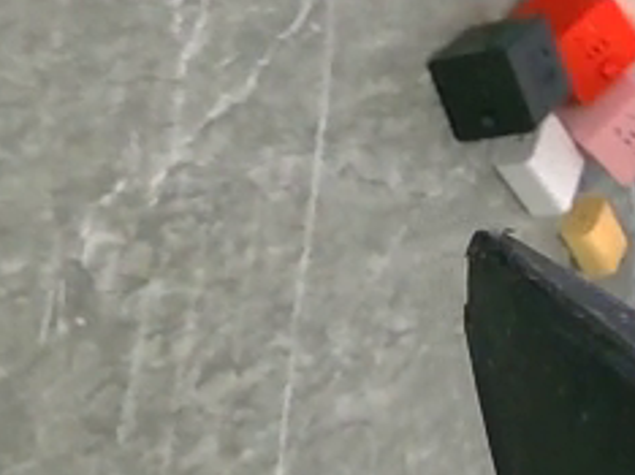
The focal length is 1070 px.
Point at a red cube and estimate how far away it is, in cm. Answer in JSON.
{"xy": [598, 42], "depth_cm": 70.2}
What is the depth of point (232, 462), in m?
0.528
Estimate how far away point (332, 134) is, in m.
0.611
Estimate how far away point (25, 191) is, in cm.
46.6
